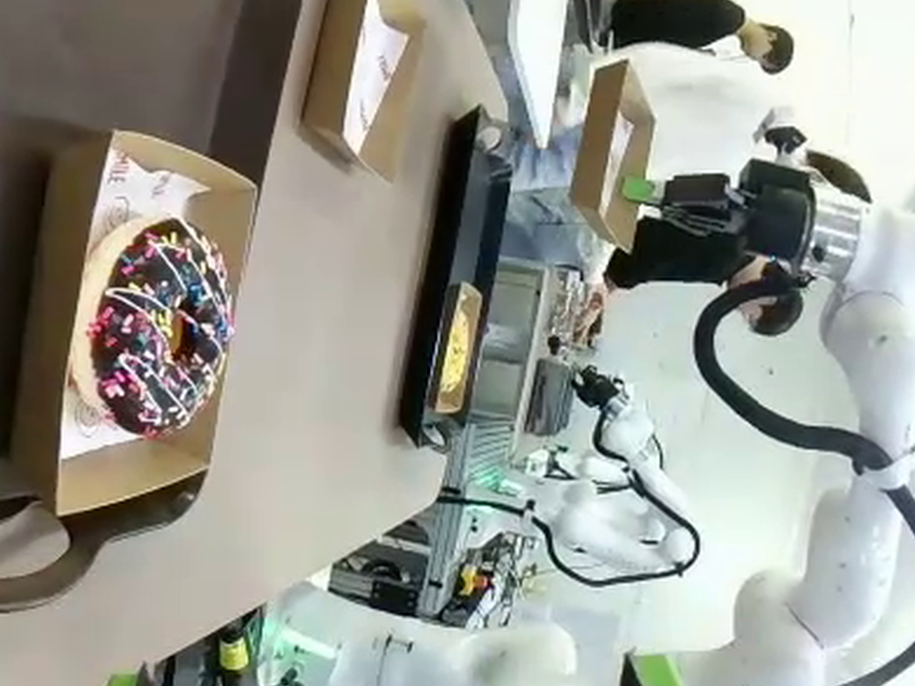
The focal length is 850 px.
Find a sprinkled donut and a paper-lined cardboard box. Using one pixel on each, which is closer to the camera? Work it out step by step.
Sprinkled donut: pixel (153, 310), depth ≈ 32.9 cm
Paper-lined cardboard box: pixel (621, 118), depth ≈ 67.1 cm
Depths: 32.9 < 67.1
Closer to the camera: sprinkled donut
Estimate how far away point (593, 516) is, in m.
2.692
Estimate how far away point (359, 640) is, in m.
1.089
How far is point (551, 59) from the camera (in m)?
1.679
